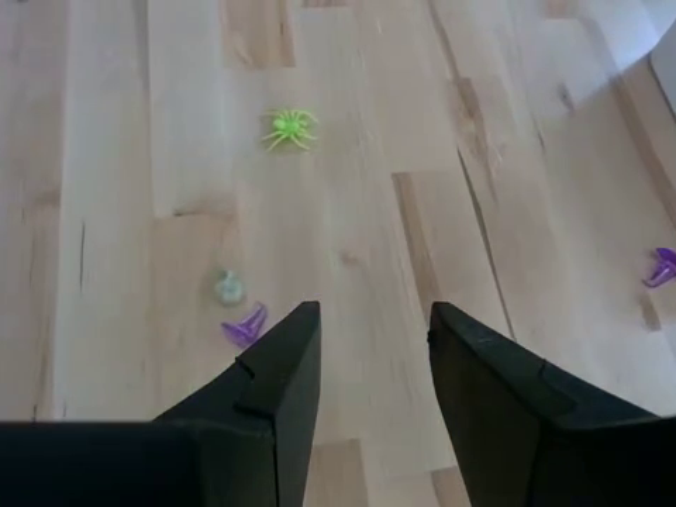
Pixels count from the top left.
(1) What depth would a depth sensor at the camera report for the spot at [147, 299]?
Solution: around 8.8 in
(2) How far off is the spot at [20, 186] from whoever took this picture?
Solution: around 9.3 in
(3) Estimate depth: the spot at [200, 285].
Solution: around 9.0 in
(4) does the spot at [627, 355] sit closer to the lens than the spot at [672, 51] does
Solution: yes
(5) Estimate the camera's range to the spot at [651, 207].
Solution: around 10.7 in
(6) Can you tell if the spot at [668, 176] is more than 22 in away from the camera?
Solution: no
